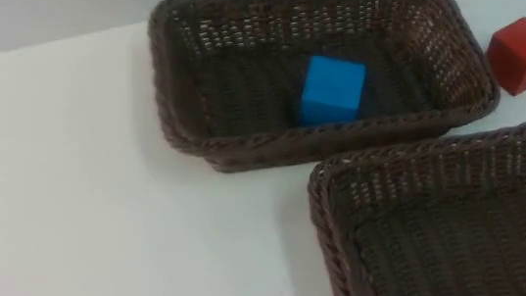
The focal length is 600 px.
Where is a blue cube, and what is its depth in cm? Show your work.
Location: (334, 84)
Edge pixels: (304, 89), (360, 100)
Apparent size = sqrt((360 - 304)**2 + (100 - 89)**2) = 57 px
Actual size ~ 4.9 cm
Distance = focal length * actual size / apparent size = 600 * 4.9 / 57 = 51.6 cm
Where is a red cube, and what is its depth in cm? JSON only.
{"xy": [523, 50], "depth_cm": 58.4}
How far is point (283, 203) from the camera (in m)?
0.524
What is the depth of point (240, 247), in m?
0.496
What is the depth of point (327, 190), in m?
0.460
